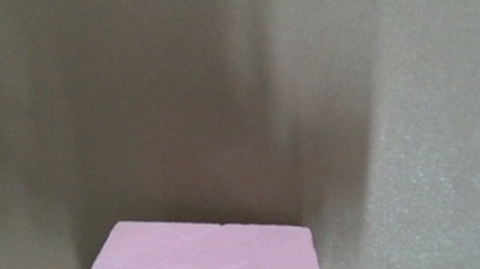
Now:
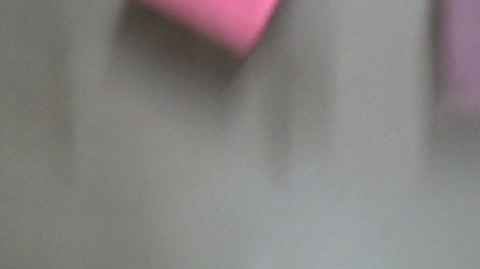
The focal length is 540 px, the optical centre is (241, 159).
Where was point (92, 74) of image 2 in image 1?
out of view
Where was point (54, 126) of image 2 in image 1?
out of view
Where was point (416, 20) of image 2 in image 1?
out of view
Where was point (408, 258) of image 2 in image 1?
out of view
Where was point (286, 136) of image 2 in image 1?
out of view
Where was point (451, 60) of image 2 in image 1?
out of view
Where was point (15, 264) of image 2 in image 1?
out of view
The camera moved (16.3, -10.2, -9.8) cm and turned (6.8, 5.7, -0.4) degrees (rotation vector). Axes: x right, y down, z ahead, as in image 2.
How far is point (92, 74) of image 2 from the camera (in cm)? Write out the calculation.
Same point in image 1: out of view, so can't triangulate
Depth by eye: about 23.6 cm
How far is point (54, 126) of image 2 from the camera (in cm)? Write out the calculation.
Same point in image 1: out of view, so can't triangulate
Depth by eye: about 24.0 cm
